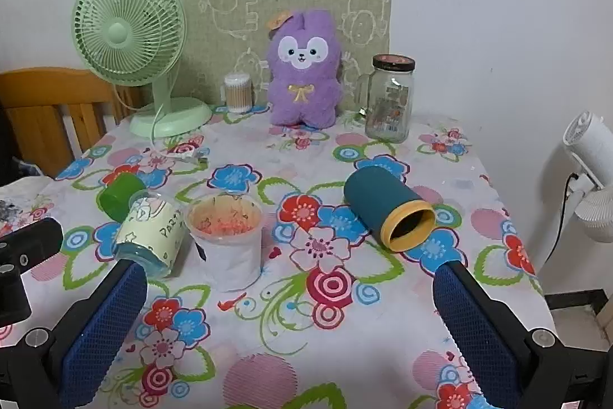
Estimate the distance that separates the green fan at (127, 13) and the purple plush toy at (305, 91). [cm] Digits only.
34
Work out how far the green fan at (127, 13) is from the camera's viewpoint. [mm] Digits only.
476
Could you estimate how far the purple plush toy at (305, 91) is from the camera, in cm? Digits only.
61
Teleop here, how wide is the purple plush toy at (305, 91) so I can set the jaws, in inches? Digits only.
5
